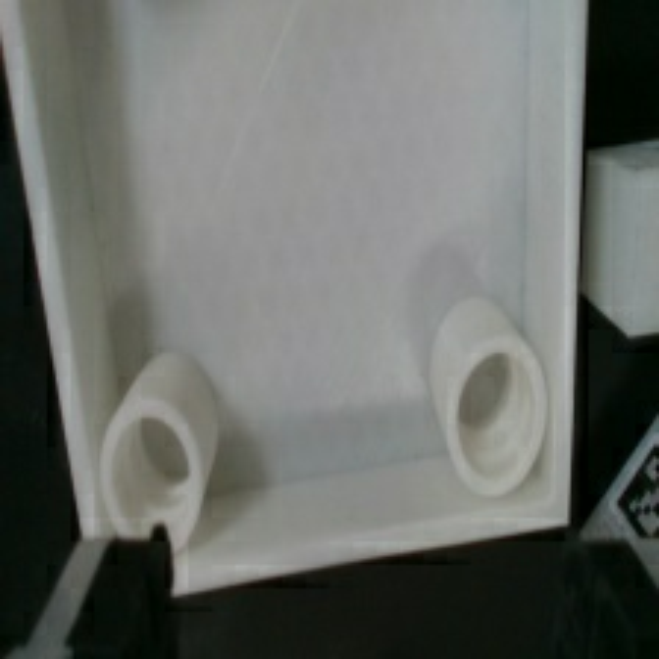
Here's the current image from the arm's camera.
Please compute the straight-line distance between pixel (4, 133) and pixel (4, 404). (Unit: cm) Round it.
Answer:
6 cm
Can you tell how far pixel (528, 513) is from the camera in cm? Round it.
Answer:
16 cm
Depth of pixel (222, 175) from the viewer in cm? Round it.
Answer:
16 cm
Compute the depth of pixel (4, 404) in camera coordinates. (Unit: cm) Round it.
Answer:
17 cm
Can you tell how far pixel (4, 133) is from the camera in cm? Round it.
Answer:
16 cm
